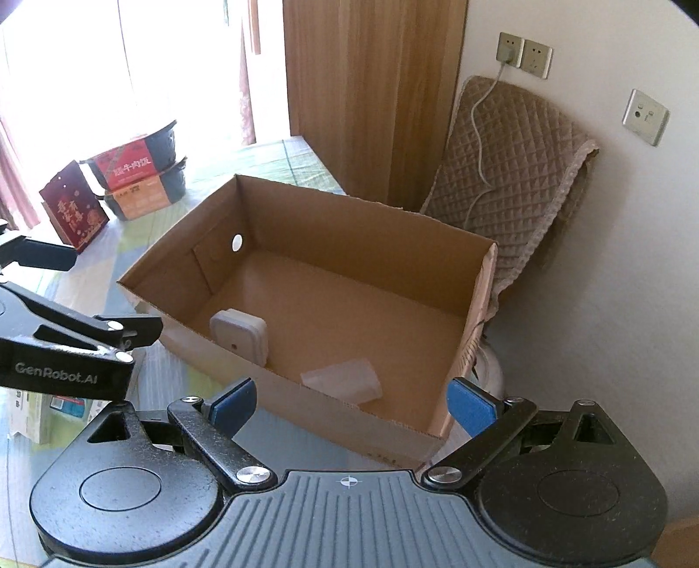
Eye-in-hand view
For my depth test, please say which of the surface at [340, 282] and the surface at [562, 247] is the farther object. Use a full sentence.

When the surface at [340, 282] and the surface at [562, 247] are compared by camera distance, the farther is the surface at [562, 247].

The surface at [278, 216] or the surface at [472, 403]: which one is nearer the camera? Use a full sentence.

Of the surface at [278, 216] and the surface at [472, 403], the lower depth value goes to the surface at [472, 403].

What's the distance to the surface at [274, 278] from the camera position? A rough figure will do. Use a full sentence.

The surface at [274, 278] has a depth from the camera of 44 cm.

